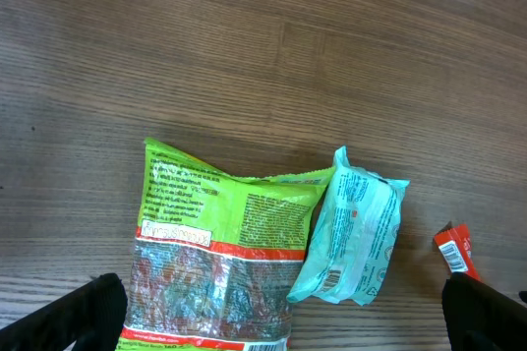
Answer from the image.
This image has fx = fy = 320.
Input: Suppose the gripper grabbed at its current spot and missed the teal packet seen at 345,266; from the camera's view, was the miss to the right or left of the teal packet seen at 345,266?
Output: Left
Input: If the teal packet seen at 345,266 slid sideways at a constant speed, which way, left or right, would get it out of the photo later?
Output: Left
